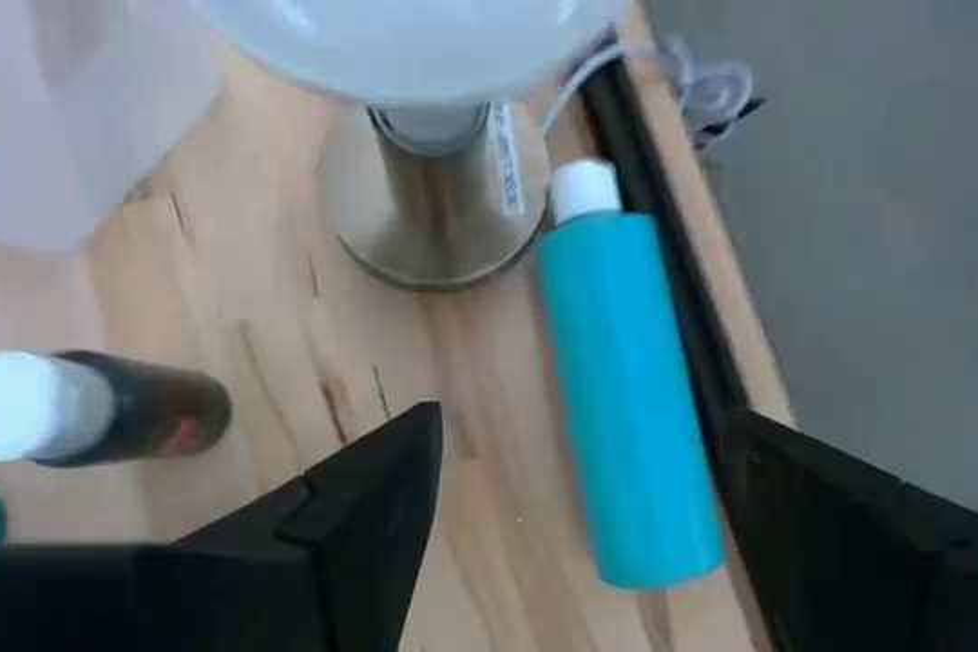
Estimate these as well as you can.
To slide the dark bottle at (76,408) horizontally in the image until it touches the blue bottle at (634,435), which way does the dark bottle at (76,408) move, left or right?

Right.

Going straight to the dark bottle at (76,408) from the blue bottle at (634,435), does the wrist move toward the image's right or left side?

Left.

